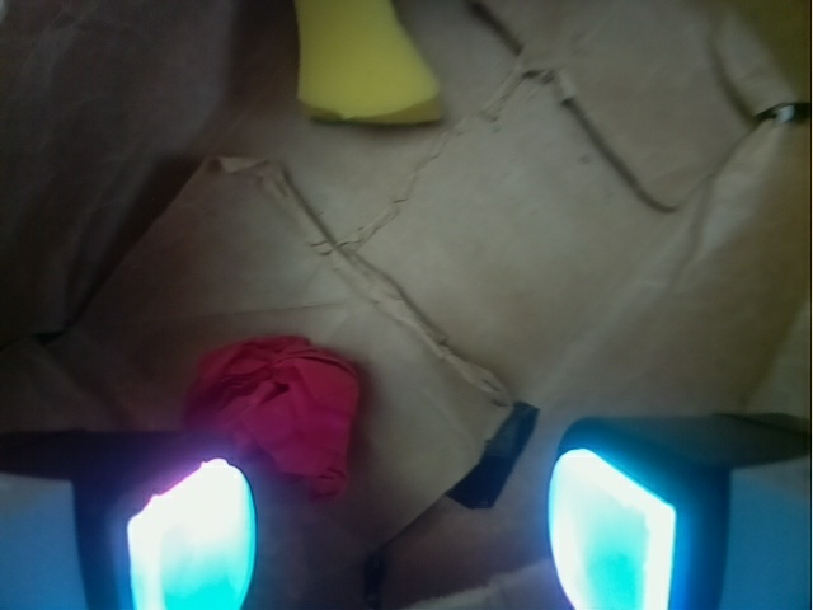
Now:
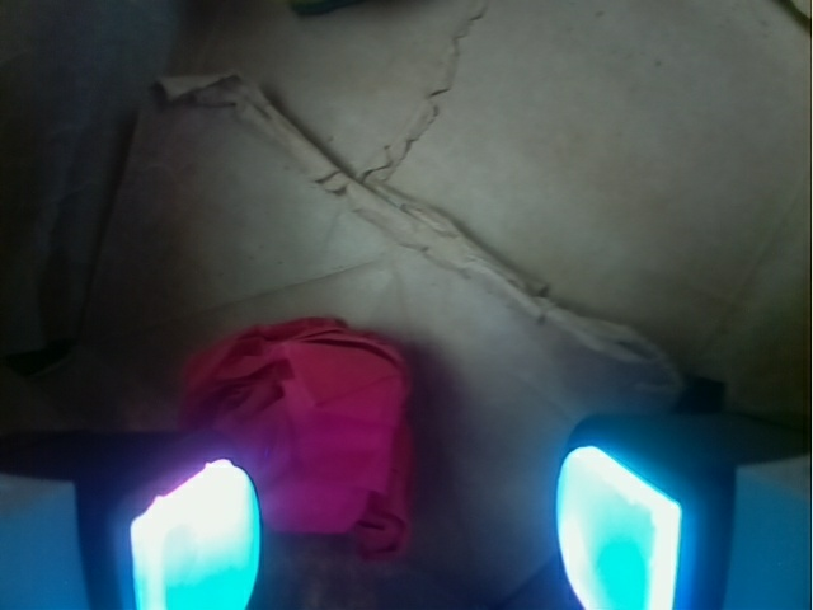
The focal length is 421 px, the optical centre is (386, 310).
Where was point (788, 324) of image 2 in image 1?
[582, 378]
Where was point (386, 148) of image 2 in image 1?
[360, 229]
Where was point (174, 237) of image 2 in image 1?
[185, 257]
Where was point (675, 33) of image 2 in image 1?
[547, 197]
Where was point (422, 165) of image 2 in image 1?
[381, 245]
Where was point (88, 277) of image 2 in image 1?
[96, 274]
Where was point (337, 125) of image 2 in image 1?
[327, 205]
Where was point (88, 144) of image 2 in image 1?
[126, 172]
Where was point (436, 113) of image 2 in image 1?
[396, 214]
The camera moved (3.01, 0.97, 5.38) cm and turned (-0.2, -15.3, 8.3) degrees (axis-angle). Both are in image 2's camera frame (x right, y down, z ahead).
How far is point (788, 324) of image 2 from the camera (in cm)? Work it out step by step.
Match in image 1: (582, 378)
Lens distortion: too large to triangulate
Depth: about 9.9 cm
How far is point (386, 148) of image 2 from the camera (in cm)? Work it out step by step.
Match in image 1: (360, 229)
Lens distortion: small
Without the rotation = (360, 229) rotated by (0.2, 15.3, -8.3) degrees = (461, 223)
Parallax in x = 461 - 386 = 75 px
Pixels from centre = 461 - 386 = 75 px
Depth = (focal length * move right - pixels from centre * move ahead) / parallax = (421 * 3.01 - 75 * 5.38) / 75 = (1267.21 - 403.5) / 75 = 863.71 / 75 = 11.5 cm
